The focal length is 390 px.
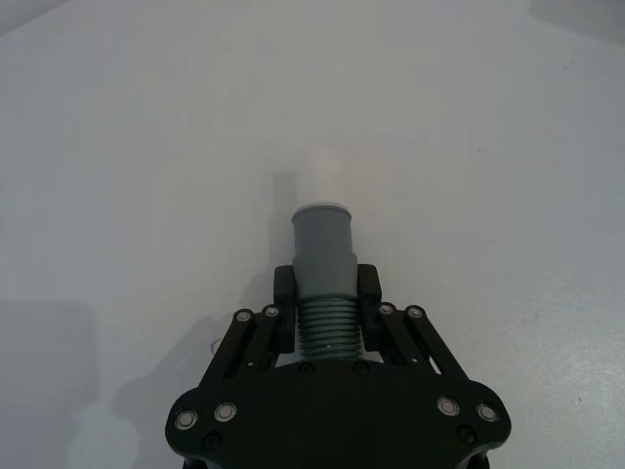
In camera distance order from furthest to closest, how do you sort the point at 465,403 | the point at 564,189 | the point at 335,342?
1. the point at 564,189
2. the point at 335,342
3. the point at 465,403

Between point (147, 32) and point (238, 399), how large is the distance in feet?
0.595

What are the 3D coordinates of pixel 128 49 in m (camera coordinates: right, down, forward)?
(-0.090, -0.092, 0.187)

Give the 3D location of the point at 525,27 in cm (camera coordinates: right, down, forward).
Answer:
(12.2, -11.9, 21.7)

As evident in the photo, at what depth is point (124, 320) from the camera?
150mm

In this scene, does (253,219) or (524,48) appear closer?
(253,219)

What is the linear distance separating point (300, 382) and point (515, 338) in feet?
0.321

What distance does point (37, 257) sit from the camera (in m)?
0.155

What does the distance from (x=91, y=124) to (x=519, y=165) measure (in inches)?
7.93

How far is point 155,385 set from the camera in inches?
5.74

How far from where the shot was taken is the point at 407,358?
0.126 m

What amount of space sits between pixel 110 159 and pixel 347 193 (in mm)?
106

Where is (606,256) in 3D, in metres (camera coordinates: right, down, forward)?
(0.133, 0.009, 0.172)

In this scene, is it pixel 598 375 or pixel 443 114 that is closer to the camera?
pixel 598 375

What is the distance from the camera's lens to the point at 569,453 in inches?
5.63

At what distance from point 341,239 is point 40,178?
133 mm

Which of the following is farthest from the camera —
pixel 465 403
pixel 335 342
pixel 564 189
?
pixel 564 189

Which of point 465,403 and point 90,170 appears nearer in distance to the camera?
point 465,403

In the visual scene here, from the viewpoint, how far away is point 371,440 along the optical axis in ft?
0.305

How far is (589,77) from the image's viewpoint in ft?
0.683

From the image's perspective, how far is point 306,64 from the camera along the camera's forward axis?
19.1 cm

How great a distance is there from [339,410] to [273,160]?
111 mm

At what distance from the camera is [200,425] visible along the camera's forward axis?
0.096m
